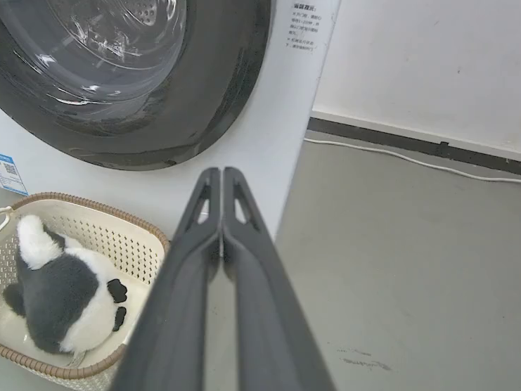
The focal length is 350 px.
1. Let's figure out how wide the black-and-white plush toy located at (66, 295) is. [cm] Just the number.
18.7
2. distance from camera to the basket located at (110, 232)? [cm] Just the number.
59.8
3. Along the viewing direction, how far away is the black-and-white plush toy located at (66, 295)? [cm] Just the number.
48.9
